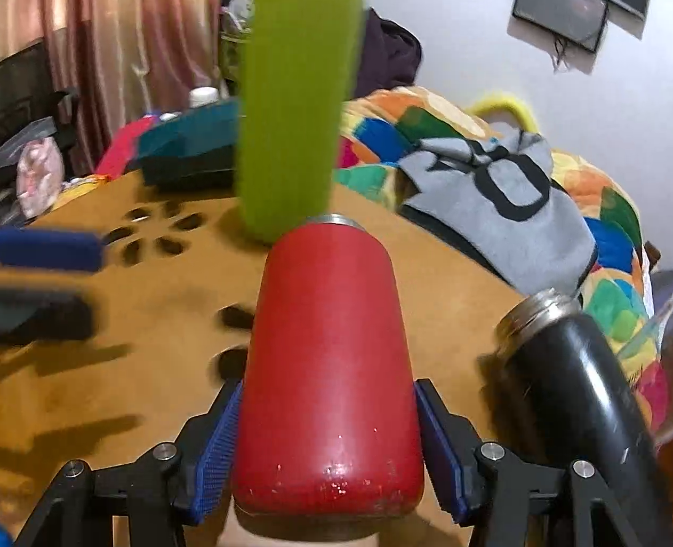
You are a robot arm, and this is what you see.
distance camera to pixel (376,507) (mm): 67
pixel (154,60) / pixel (203,465) distance (mm): 1853
viewer distance to pixel (154,60) (mm): 1227
distance from camera to pixel (53,218) (mm): 208
